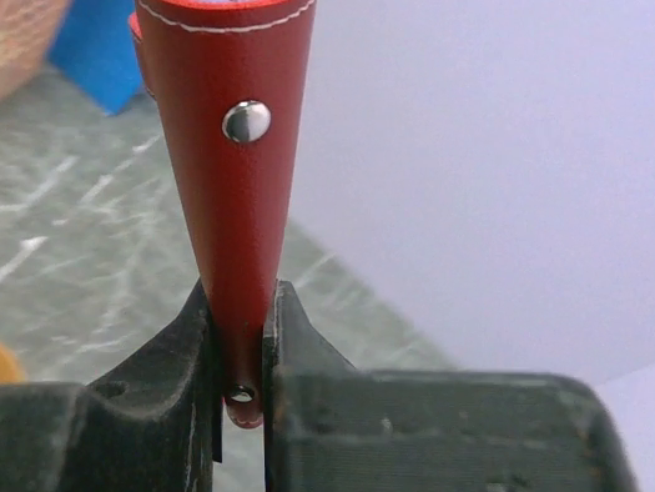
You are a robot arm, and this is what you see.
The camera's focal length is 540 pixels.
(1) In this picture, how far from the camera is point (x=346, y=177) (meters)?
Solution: 0.689 m
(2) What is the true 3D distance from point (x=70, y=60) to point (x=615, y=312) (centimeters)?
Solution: 72.6 cm
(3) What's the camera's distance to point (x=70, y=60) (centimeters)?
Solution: 58.4 cm
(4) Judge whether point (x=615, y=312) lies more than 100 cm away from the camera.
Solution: Nope
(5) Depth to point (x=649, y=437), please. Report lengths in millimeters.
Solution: 675 mm
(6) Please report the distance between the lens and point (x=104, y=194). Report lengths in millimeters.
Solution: 543 mm
